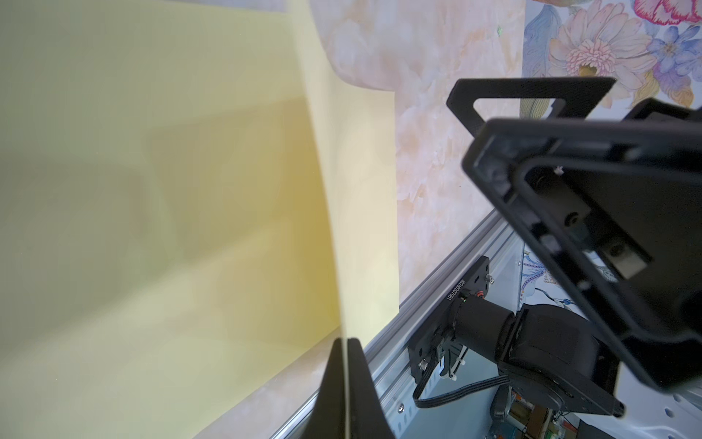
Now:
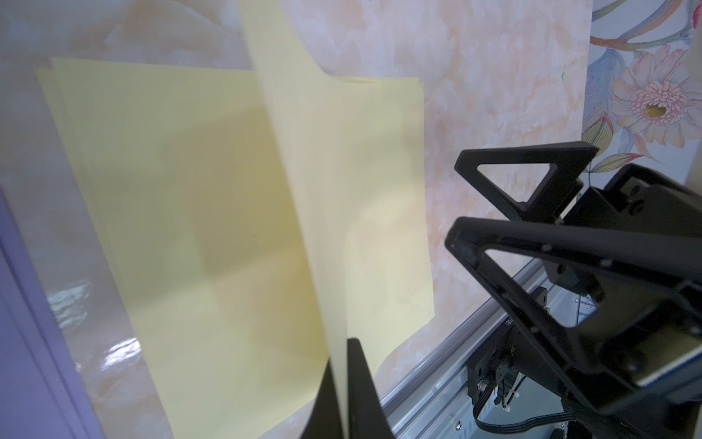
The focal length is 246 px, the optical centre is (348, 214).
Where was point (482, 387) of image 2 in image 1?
[423, 367]
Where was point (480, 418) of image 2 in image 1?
[424, 395]
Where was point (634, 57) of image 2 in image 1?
[569, 13]
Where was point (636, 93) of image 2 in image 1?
[571, 52]
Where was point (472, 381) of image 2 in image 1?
[413, 362]
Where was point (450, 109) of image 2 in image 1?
[358, 62]
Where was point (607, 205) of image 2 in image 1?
moved
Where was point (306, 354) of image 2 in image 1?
[174, 388]
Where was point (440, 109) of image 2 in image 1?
[344, 61]
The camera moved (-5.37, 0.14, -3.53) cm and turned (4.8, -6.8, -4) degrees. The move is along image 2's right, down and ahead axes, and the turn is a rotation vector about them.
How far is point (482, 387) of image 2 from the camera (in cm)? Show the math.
In image 1: (423, 367)
Lens distortion: small, but non-square pixels can throw off triangulation
Estimated depth ≈ 30.1 cm
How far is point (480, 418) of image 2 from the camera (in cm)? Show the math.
In image 1: (424, 395)
Lens distortion: small, but non-square pixels can throw off triangulation
Estimated depth ≈ 33.7 cm
